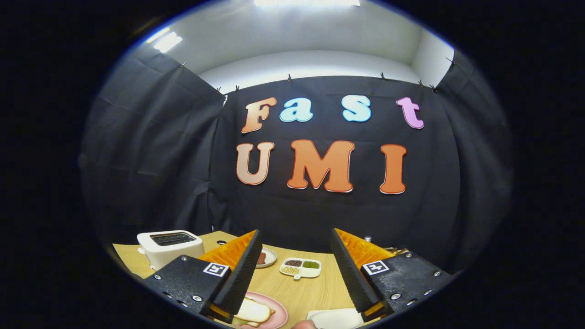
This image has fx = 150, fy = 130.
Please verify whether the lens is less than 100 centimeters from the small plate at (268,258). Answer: Yes.
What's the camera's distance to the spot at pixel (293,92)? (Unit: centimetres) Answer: 109.9
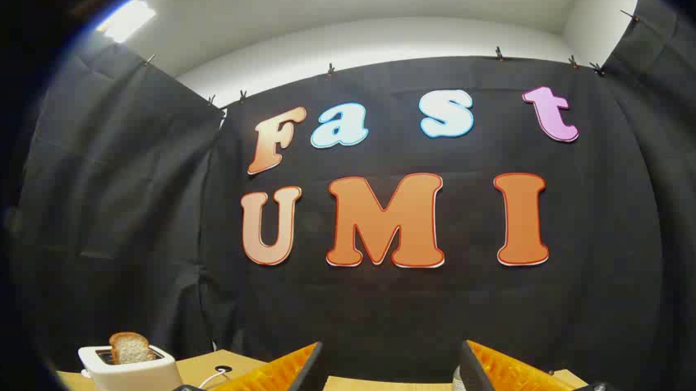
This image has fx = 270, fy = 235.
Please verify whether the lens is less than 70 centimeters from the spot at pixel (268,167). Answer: No.
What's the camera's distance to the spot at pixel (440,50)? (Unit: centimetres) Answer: 116.9
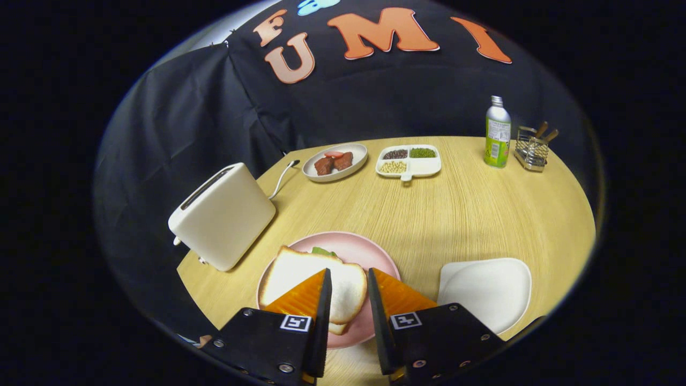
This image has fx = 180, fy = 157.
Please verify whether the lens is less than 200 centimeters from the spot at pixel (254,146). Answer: Yes.
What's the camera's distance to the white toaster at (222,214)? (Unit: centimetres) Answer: 26.9
